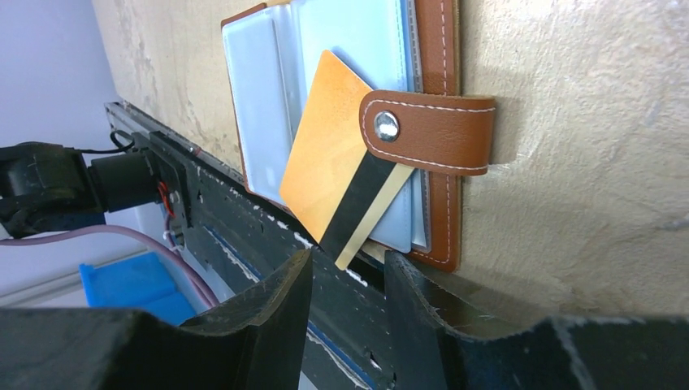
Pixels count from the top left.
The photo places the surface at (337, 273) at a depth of 0.185 meters.
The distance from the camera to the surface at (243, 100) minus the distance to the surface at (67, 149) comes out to -0.167 meters.
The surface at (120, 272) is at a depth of 0.582 meters.
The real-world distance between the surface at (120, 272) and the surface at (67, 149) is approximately 0.292 meters.
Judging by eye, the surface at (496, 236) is 0.112 meters from the camera.
